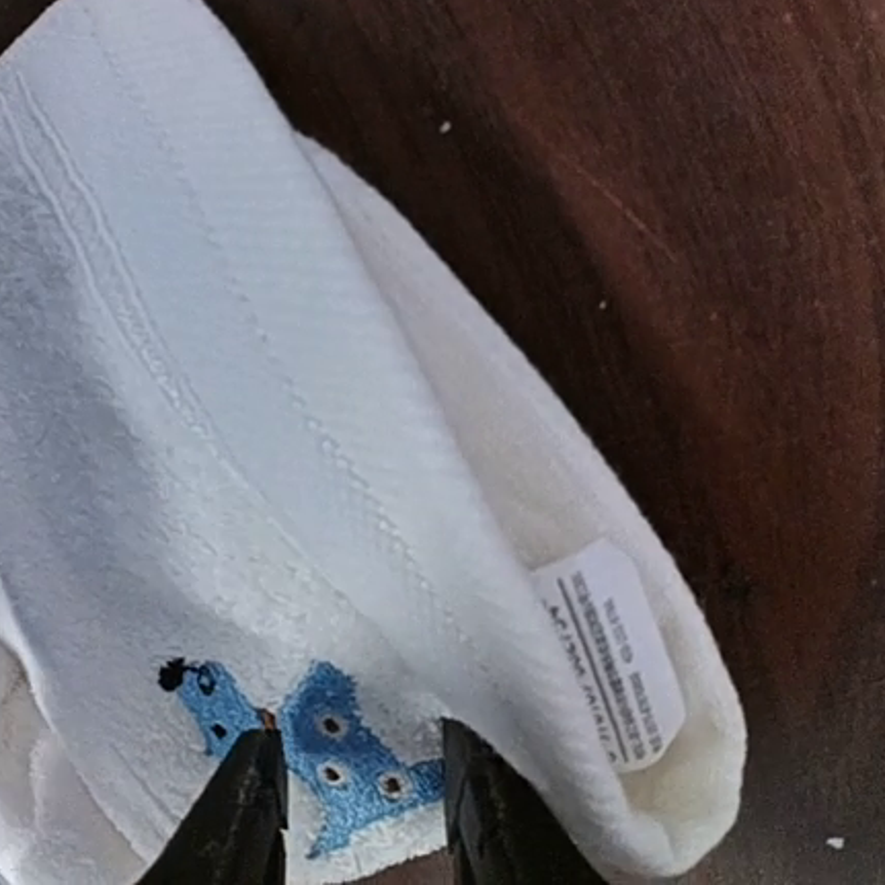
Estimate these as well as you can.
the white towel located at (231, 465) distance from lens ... 9 cm
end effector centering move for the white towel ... 2 cm left, 4 cm up
